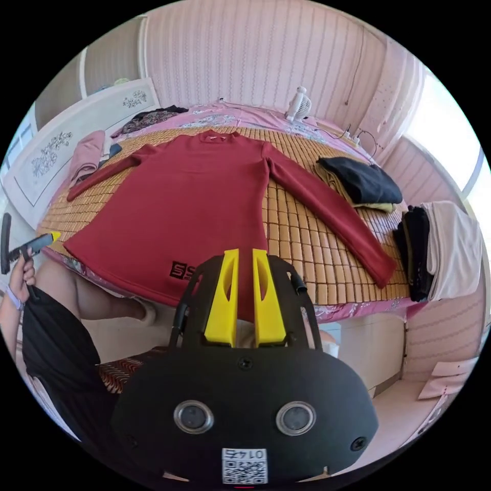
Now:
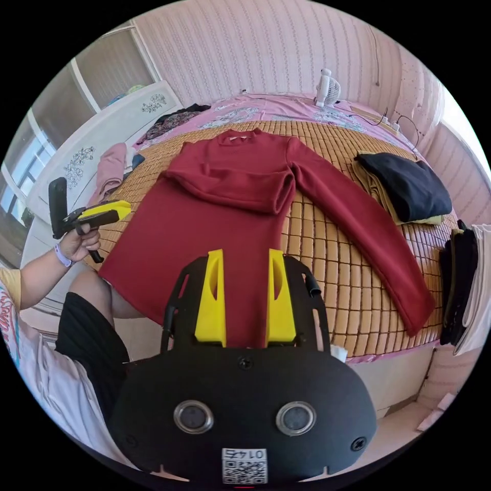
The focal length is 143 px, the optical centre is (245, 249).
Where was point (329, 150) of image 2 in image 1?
[295, 154]
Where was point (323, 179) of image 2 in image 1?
[291, 173]
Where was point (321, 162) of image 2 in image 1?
[290, 162]
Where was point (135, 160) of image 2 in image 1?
[112, 149]
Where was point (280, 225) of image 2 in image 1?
[259, 202]
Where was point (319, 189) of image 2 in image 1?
[289, 179]
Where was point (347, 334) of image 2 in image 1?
[326, 283]
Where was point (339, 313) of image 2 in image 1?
[317, 266]
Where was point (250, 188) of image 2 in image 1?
[232, 175]
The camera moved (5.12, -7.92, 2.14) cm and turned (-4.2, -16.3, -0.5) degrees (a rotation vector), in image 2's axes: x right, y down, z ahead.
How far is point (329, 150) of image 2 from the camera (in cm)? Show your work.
In image 1: (295, 154)
Lens distortion: too large to triangulate
Depth by eye: about 33.3 cm
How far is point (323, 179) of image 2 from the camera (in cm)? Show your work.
In image 1: (291, 173)
Lens distortion: too large to triangulate
Depth by eye: about 26.8 cm
